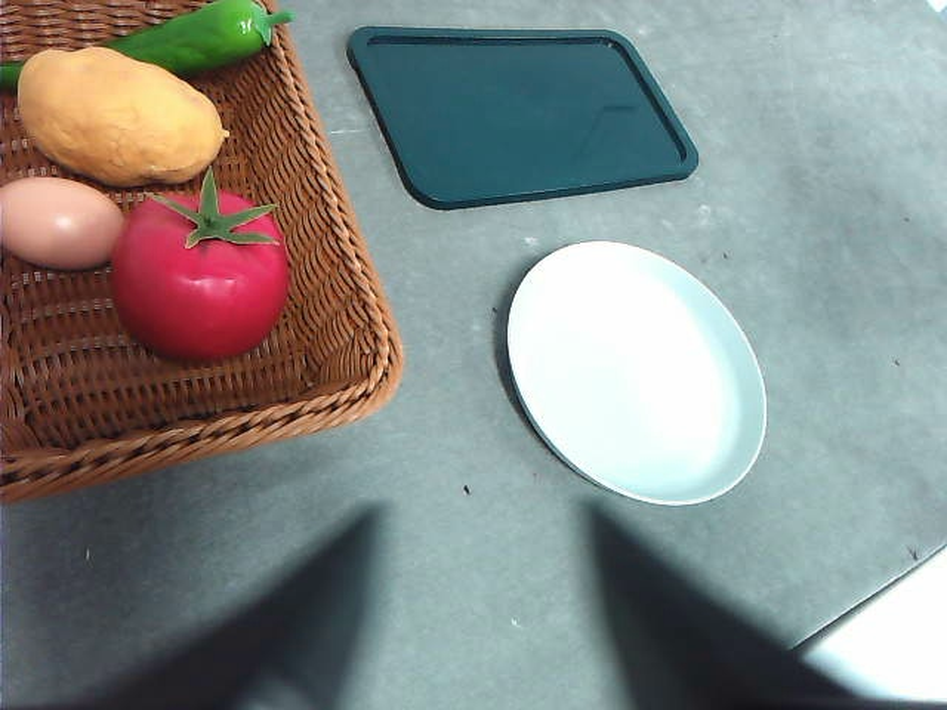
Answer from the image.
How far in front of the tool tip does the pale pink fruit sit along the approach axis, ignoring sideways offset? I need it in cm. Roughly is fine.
21 centimetres
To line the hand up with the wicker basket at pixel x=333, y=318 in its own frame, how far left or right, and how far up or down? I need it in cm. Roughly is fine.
8 centimetres to the left, 3 centimetres down
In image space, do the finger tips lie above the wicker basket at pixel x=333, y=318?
no
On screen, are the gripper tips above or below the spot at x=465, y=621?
above
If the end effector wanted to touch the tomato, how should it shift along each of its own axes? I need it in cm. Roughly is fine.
12 centimetres to the left, 0 centimetres up, 18 centimetres forward
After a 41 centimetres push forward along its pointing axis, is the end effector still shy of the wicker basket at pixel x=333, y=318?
no
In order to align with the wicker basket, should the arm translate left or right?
left
